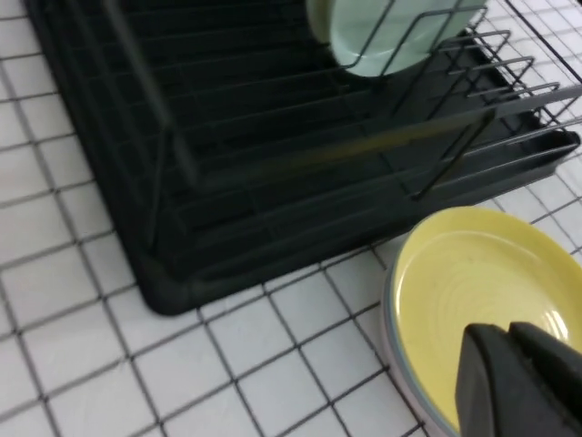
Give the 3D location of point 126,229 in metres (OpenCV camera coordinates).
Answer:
(-0.105, 0.004, 0.350)

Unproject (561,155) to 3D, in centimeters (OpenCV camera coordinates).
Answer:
(25.8, -6.6, 53.7)

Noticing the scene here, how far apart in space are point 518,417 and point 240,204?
32.8cm

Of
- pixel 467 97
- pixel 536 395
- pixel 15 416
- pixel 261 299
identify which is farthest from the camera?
pixel 467 97

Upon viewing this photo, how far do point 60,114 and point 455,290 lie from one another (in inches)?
12.17

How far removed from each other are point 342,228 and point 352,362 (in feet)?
0.323

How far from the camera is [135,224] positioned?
34.2cm

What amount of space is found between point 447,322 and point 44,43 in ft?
1.177

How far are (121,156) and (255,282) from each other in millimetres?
120

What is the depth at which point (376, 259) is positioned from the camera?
16.33 inches

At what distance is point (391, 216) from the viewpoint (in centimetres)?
42.9

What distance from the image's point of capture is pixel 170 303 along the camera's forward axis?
333 mm

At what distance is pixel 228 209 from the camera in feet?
1.282

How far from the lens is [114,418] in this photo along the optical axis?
0.301m

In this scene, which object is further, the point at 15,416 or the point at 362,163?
the point at 362,163

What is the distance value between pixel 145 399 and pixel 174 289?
0.063m

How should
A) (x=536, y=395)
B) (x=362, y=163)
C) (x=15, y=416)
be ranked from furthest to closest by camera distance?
(x=362, y=163) → (x=15, y=416) → (x=536, y=395)

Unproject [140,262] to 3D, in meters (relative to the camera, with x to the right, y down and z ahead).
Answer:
(-0.094, 0.024, 0.341)

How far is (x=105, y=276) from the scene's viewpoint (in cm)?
34.3

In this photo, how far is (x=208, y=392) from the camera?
0.320 meters

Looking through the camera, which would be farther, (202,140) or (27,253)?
(202,140)

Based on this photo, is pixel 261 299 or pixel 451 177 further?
pixel 451 177

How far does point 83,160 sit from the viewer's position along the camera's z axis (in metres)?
0.382
